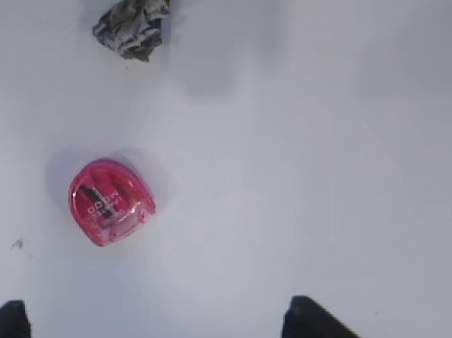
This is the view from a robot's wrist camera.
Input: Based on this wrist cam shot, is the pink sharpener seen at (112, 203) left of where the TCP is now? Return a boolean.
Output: True
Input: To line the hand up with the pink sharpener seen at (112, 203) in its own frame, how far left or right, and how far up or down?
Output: It's 1.7 centimetres left and 3.0 centimetres down in the gripper's frame.
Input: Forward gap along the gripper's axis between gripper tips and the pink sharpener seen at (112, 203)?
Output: 13.0 centimetres along the approach axis.
